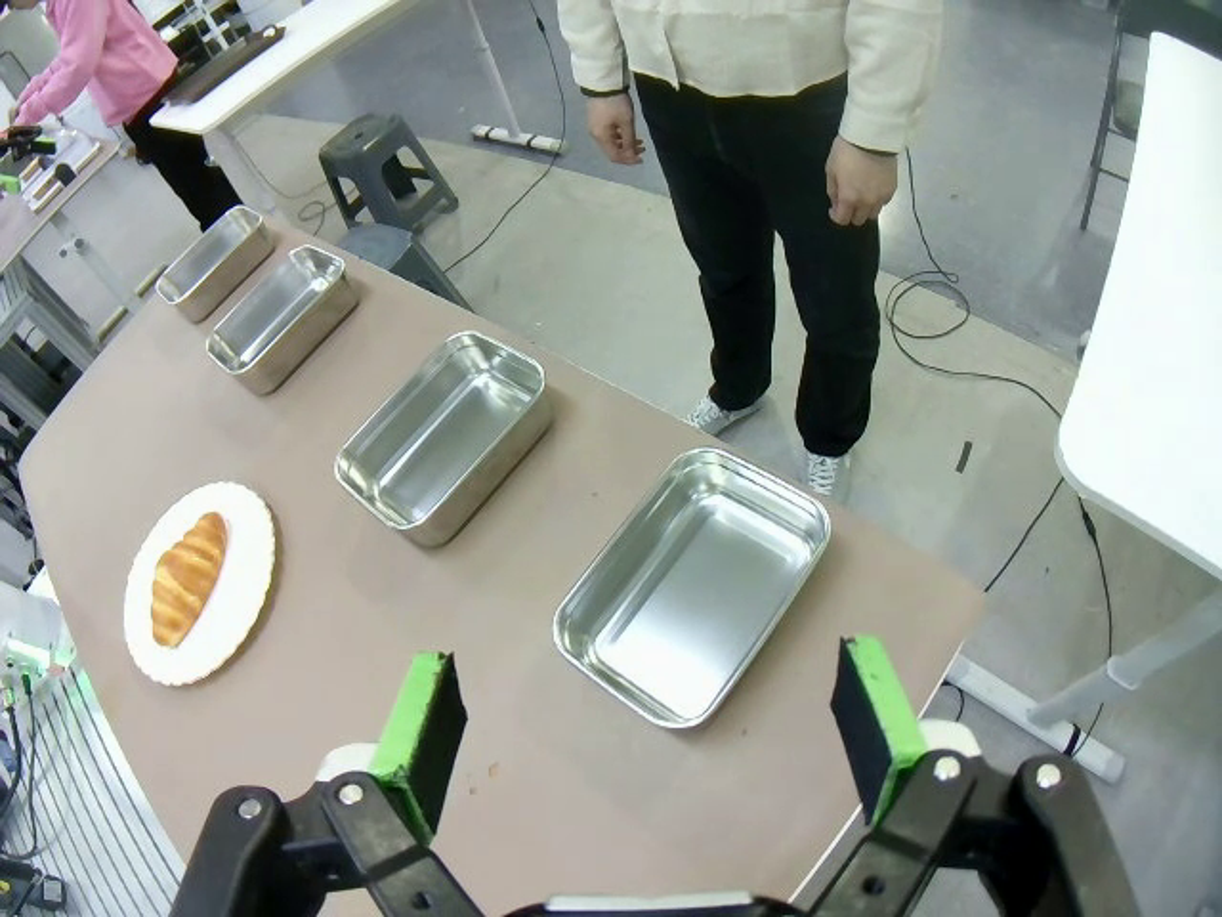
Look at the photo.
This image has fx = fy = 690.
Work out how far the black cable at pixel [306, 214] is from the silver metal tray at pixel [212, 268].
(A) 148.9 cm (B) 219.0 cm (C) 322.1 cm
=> B
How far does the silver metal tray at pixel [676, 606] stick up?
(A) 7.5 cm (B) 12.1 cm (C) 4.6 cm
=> C
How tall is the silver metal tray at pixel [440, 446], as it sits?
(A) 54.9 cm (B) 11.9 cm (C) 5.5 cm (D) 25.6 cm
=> C
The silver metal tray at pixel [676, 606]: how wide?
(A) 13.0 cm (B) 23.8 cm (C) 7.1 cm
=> A
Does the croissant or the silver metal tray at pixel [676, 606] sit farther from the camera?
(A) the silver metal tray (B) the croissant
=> B
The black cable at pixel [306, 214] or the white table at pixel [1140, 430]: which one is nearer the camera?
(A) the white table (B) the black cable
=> A
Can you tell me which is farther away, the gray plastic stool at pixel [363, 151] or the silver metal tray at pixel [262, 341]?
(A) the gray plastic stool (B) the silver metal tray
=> A
